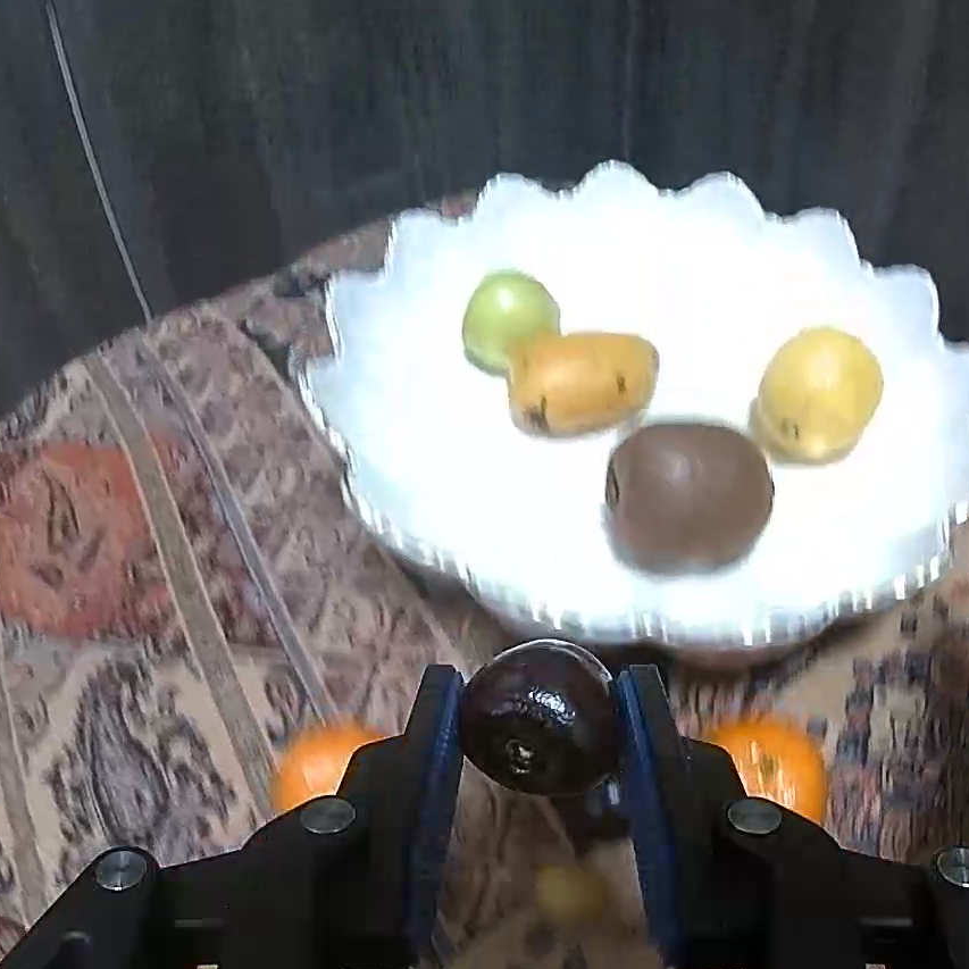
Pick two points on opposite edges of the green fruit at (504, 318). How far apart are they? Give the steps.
True size ~ 4.8 cm
Endpoints: (464, 354), (543, 285)
Apparent size = sqrt((543 - 464)**2 + (354 - 285)**2) = 105 px
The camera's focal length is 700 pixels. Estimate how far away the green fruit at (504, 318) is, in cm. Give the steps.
Depth = focal length * true size / apparent size = 700 * 4.8 / 105 = 32.0 cm
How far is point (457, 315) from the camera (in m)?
0.33
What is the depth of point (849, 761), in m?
0.22
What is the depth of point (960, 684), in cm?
23.2
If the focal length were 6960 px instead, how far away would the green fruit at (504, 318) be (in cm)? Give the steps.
Depth = focal length * true size / apparent size = 6960 * 4.8 / 105 = 318.2 cm
